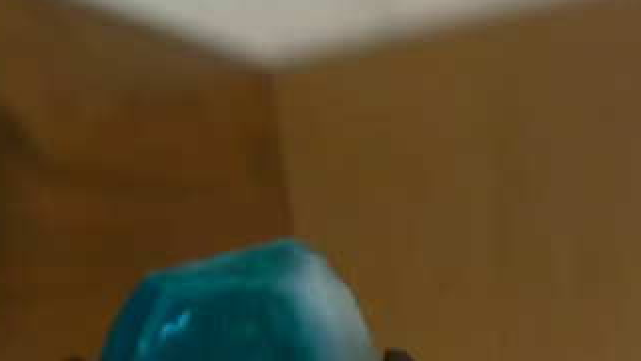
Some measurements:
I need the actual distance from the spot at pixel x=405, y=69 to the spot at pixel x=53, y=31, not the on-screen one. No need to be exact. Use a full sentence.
The spot at pixel x=53, y=31 lies at a distance from the spot at pixel x=405, y=69 of about 14 inches.
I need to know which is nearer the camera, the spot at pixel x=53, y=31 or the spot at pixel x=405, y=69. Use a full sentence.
When the spot at pixel x=53, y=31 and the spot at pixel x=405, y=69 are compared by distance to the camera, the closer is the spot at pixel x=53, y=31.
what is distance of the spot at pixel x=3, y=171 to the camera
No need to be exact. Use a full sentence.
The camera's distance to the spot at pixel x=3, y=171 comes out to 10 inches.
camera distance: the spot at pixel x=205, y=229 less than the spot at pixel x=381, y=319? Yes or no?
yes
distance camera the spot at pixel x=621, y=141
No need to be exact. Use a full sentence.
The picture puts the spot at pixel x=621, y=141 at a depth of 22 inches.
